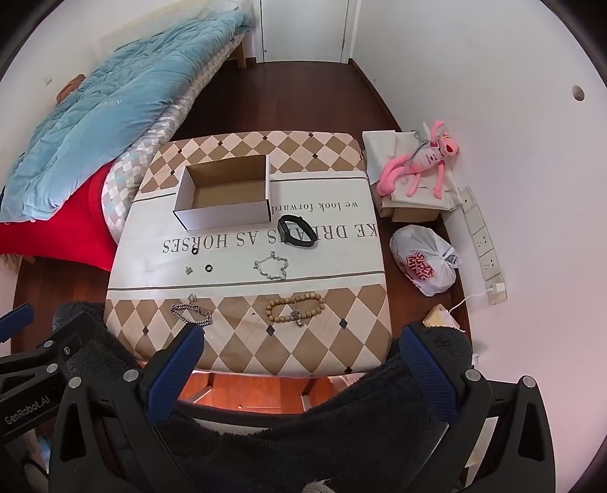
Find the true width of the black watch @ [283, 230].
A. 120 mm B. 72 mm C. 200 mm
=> B
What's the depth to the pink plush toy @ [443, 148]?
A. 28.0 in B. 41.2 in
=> A
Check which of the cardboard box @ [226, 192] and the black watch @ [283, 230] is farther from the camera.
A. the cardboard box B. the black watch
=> A
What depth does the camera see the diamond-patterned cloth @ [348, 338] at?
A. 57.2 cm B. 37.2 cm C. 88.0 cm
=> B
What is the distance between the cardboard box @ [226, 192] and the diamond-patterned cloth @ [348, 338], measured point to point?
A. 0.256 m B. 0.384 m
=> B
